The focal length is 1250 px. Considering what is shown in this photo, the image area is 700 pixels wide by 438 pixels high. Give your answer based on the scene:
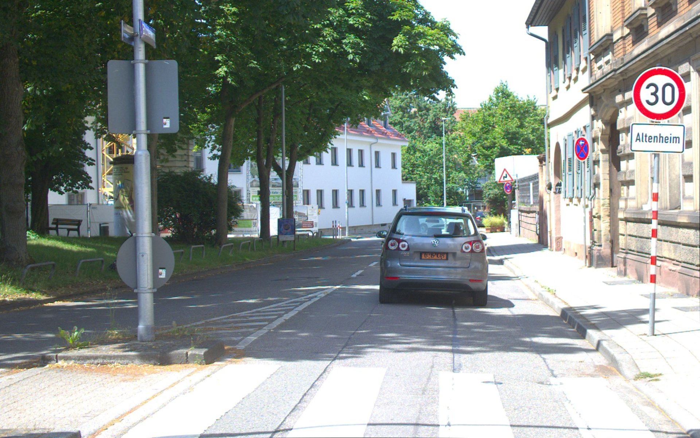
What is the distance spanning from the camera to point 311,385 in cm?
1093

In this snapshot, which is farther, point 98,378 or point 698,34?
point 698,34

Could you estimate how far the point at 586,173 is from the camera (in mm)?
35982

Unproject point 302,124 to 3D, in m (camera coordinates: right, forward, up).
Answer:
(-2.06, 56.72, 4.07)

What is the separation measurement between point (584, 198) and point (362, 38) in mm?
10260

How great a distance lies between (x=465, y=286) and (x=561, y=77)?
2460 centimetres

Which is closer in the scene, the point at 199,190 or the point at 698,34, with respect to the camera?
the point at 698,34

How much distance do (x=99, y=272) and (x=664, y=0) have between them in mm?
13503

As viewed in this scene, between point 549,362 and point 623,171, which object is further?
point 623,171

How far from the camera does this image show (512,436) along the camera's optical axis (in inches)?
342

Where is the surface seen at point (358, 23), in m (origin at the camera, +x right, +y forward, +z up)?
(0.38, 42.30, 6.43)

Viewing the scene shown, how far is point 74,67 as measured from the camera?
2713 cm

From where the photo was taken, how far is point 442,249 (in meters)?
19.1

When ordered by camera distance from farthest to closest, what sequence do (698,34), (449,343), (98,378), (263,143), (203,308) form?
(263,143), (203,308), (698,34), (449,343), (98,378)

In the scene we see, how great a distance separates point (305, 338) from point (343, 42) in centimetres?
2802

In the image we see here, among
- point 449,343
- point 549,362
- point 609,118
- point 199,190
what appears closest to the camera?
point 549,362

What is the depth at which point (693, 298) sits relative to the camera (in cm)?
2001

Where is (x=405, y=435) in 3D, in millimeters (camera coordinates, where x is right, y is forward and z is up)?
(398, 8571, -1505)

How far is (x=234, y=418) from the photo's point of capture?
9.19 m

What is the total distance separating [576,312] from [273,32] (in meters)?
23.2

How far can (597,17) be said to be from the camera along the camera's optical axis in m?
31.8

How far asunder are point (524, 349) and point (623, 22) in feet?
46.6

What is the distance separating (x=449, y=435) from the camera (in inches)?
341
